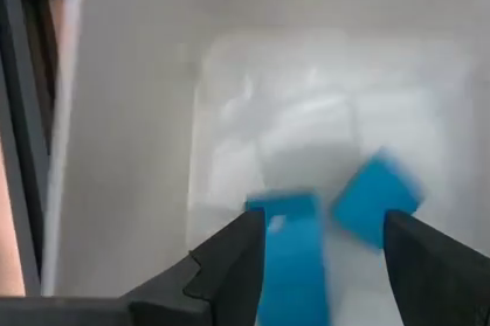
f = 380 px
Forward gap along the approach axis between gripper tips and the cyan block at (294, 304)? 2 cm ahead.
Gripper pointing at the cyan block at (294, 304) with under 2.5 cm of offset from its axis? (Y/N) N
